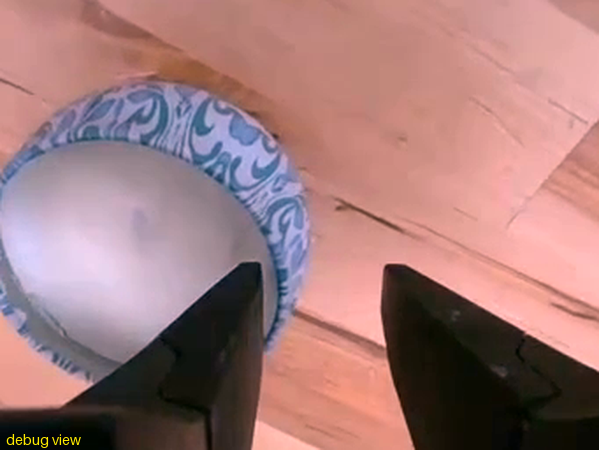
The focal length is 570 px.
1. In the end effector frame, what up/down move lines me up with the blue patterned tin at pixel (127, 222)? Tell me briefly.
Just 0.4 inches up.
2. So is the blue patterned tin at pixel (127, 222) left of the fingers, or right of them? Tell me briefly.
From what I can see, left.
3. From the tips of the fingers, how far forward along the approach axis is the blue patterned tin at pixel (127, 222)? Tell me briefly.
Around 0.3 inches forward.
